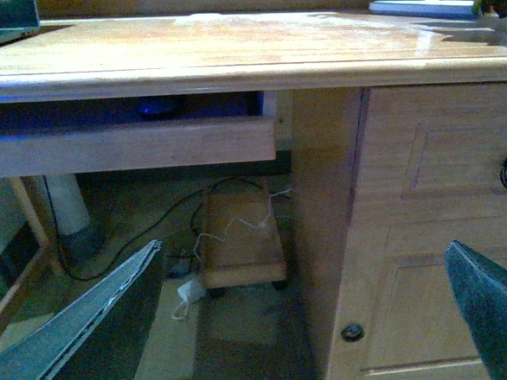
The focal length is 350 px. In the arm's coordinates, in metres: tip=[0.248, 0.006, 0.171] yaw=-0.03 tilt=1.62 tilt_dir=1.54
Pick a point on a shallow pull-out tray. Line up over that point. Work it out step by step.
Shallow pull-out tray: at (135, 142)
Spot straight below the gripper: (300, 283)
Gap right in the image ≈ -0.158 m
Gap up in the image ≈ 0.261 m
Image right, in the arm's axes = (cos(yaw), sin(yaw)) = (cos(-0.03), sin(-0.03)) = (1.000, -0.030)
Image up, in the arm's axes = (-sin(yaw), cos(yaw)) = (0.030, 1.000)
Move = gap right × image right + gap up × image up = -0.158 × (1.000, -0.030) + 0.261 × (0.030, 1.000) = (-0.150, 0.266) m
Goal = tip + move = (0.248, 0.006) + (-0.150, 0.266) = (0.098, 0.272) m
Distance to move = √((-0.150)² + 0.266²) = 0.305 m
Lined up already (within 0.02 m)? 0.305 ≥ 0.02, so no
